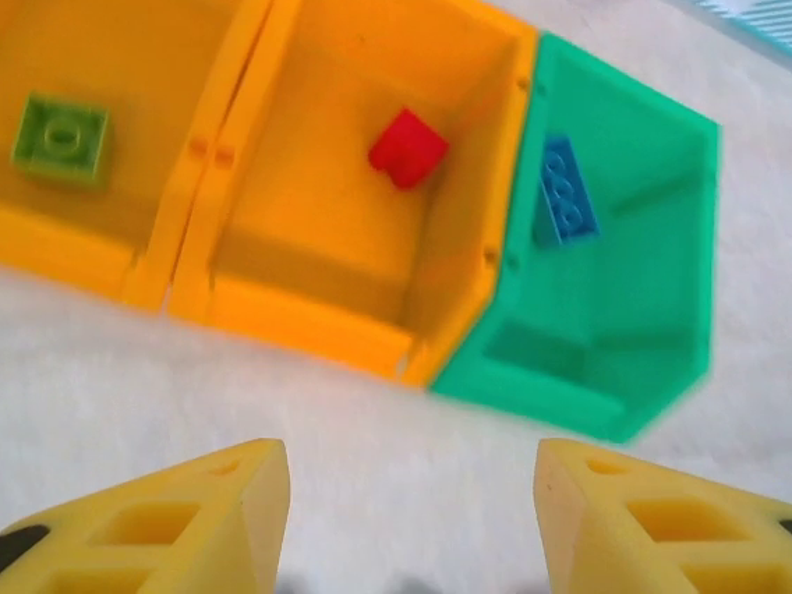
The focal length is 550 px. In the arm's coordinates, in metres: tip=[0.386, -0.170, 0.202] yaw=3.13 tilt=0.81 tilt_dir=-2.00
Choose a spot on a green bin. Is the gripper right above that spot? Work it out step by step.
Green bin: pixel (597, 357)
Where the gripper would land: (257, 432)
Gap right in the picture: about 0.189 m
Gap up in the picture: about 0.039 m
Picture right, in the arm's axes = (cos(yaw), sin(yaw)) = (cos(3.13), sin(3.13)) = (-1.000, 0.012)
Picture up, in the arm's axes = (-sin(yaw), cos(yaw)) = (-0.012, -1.000)
Move = gap right * picture right + gap up * picture up = 0.189 * (-1.000, 0.012) + 0.039 * (-0.012, -1.000) = (-0.189, -0.037) m
New position = tip + move = (0.386, -0.170) + (-0.189, -0.037) = (0.197, -0.207) m
Distance to move = sqrt((-0.189)^2 + (-0.037)^2) = 0.193 m
Lined up (within 0.02 m)? 0.193 >= 0.02, so no
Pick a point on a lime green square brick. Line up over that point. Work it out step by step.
Lime green square brick: pixel (60, 138)
Where the gripper would land: (257, 432)
Gap right in the picture: about -0.093 m
Gap up in the picture: about 0.122 m
Picture right, in the arm's axes = (cos(yaw), sin(yaw)) = (cos(3.13), sin(3.13)) = (-1.000, 0.012)
Picture up, in the arm's axes = (-sin(yaw), cos(yaw)) = (-0.012, -1.000)
Move = gap right * picture right + gap up * picture up = -0.093 * (-1.000, 0.012) + 0.122 * (-0.012, -1.000) = (0.092, -0.123) m
New position = tip + move = (0.386, -0.170) + (0.092, -0.123) = (0.478, -0.293) m
Distance to move = sqrt(0.092^2 + (-0.123)^2) = 0.154 m
Lined up already (within 0.02 m)? 0.154 >= 0.02, so no
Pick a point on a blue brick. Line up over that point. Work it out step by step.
Blue brick: pixel (566, 190)
Where the gripper would land: (257, 432)
Gap right in the picture: about 0.165 m
Gap up in the picture: about 0.135 m
Picture right, in the arm's axes = (cos(yaw), sin(yaw)) = (cos(3.13), sin(3.13)) = (-1.000, 0.012)
Picture up, in the arm's axes = (-sin(yaw), cos(yaw)) = (-0.012, -1.000)
Move = gap right * picture right + gap up * picture up = 0.165 * (-1.000, 0.012) + 0.135 * (-0.012, -1.000) = (-0.167, -0.133) m
New position = tip + move = (0.386, -0.170) + (-0.167, -0.133) = (0.219, -0.303) m
Distance to move = sqrt((-0.167)^2 + (-0.133)^2) = 0.213 m
Lined up already (within 0.02 m)? 0.213 >= 0.02, so no
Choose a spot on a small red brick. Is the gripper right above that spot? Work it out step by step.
Small red brick: pixel (407, 148)
Where the gripper would land: (257, 432)
Gap right in the picture: about 0.061 m
Gap up in the picture: about 0.140 m
Picture right, in the arm's axes = (cos(yaw), sin(yaw)) = (cos(3.13), sin(3.13)) = (-1.000, 0.012)
Picture up, in the arm's axes = (-sin(yaw), cos(yaw)) = (-0.012, -1.000)
Move = gap right * picture right + gap up * picture up = 0.061 * (-1.000, 0.012) + 0.140 * (-0.012, -1.000) = (-0.063, -0.139) m
New position = tip + move = (0.386, -0.170) + (-0.063, -0.139) = (0.323, -0.309) m
Distance to move = sqrt((-0.063)^2 + (-0.139)^2) = 0.153 m
Lined up (within 0.02 m)? 0.153 >= 0.02, so no
